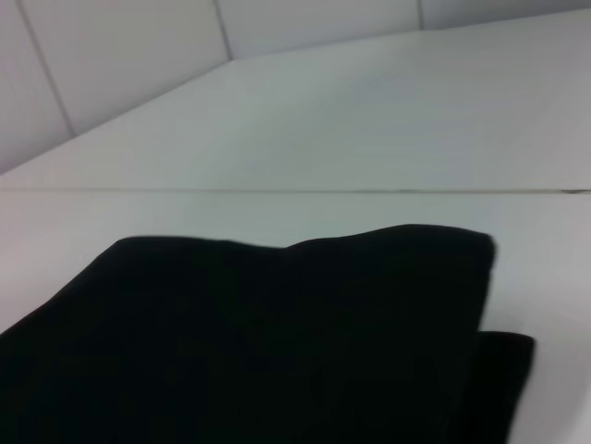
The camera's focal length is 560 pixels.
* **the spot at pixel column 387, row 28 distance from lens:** 96.8 cm
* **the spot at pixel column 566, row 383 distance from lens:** 22.1 cm
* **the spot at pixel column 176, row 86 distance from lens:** 104.6 cm
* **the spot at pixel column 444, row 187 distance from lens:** 40.6 cm
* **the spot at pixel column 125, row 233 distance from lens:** 47.4 cm
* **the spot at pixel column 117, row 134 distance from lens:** 82.2 cm
